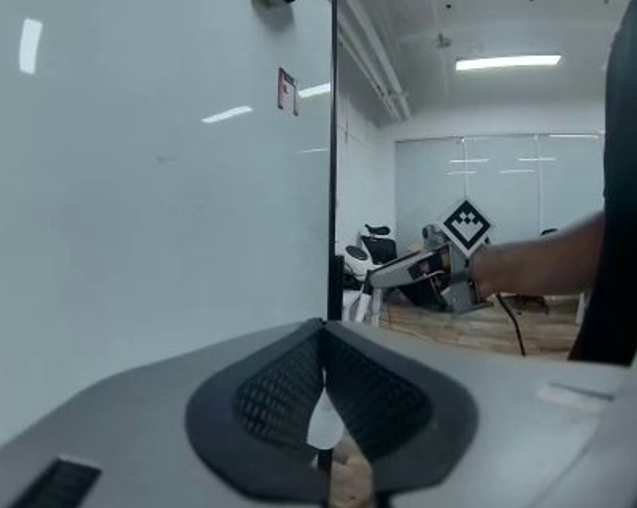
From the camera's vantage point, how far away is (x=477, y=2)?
1.447m

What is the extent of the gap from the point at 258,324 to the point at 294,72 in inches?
13.66

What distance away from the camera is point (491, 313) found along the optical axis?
2.550 metres

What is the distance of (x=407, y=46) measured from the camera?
91.08 inches

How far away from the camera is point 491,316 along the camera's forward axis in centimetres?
249.8

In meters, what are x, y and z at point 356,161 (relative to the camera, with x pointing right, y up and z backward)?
(0.495, 1.172, -2.864)

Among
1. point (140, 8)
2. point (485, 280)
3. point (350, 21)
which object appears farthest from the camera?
point (350, 21)

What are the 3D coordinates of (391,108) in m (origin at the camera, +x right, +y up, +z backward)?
(1.080, 2.055, -2.948)

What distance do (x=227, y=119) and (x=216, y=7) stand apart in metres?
0.124

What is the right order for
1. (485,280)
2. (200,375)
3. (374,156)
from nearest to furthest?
(200,375) < (485,280) < (374,156)

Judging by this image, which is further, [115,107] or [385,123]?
[385,123]

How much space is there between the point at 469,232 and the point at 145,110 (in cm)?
39.2

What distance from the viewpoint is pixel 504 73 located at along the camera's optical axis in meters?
2.350

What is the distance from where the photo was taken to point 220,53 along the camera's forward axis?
0.171m

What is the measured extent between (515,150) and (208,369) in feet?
13.356

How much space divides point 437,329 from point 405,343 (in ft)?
9.054

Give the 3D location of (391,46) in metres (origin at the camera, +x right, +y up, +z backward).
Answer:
(0.903, 2.410, -2.106)

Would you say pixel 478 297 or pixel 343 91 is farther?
pixel 343 91

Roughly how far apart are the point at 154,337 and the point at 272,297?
0.154 meters

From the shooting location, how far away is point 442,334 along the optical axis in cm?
235.2

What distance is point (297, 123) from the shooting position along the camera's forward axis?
0.304m

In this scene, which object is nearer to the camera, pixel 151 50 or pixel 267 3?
pixel 151 50

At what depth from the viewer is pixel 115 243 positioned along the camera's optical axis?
0.138 meters
